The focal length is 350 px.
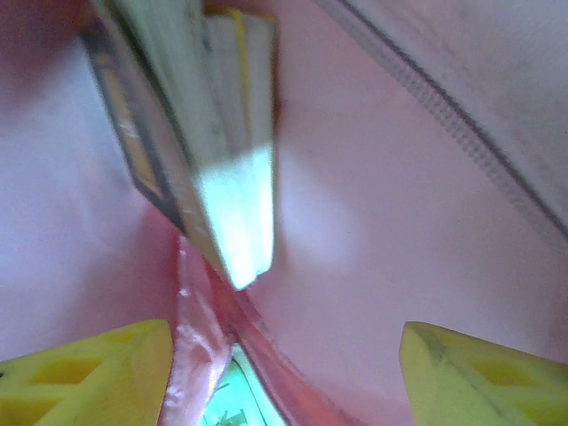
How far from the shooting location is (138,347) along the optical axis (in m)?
0.075

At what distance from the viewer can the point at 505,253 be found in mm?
116

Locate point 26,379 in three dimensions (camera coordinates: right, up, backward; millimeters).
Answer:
(-46, -31, -63)

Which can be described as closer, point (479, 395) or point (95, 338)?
point (479, 395)

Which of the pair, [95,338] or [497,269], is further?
[497,269]

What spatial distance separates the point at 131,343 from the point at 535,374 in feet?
0.270

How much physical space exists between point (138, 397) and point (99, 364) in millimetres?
11

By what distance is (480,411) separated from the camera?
58mm

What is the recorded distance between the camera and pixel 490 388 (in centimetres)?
6.0

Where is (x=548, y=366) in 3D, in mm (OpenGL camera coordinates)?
(52, -30, -67)

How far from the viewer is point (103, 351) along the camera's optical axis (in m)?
0.073

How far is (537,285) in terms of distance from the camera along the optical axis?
0.110 metres

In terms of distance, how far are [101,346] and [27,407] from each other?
0.017 metres

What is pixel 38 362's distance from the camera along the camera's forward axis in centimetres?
6.8

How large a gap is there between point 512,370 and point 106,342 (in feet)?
0.283

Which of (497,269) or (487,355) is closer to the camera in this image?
(487,355)

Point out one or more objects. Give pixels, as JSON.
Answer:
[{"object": "books", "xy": [213, 169]}]

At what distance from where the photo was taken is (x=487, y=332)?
132 millimetres
